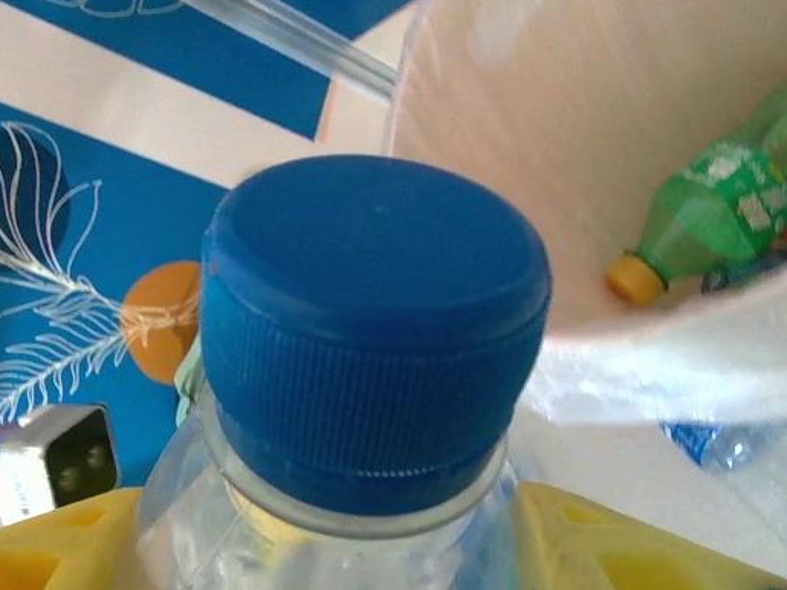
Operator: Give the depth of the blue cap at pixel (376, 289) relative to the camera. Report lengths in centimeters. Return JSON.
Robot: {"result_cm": 6.1}
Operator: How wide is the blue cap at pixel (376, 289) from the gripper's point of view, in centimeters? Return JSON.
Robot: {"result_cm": 3.7}
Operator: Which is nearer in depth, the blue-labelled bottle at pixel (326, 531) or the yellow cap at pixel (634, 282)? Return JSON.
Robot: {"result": "blue-labelled bottle"}
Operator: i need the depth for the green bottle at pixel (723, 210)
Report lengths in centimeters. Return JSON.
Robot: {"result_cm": 31.6}
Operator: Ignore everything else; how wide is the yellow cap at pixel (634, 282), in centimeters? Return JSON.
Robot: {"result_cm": 3.0}
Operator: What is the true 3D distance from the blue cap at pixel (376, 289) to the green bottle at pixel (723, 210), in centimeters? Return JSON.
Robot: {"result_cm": 33.3}
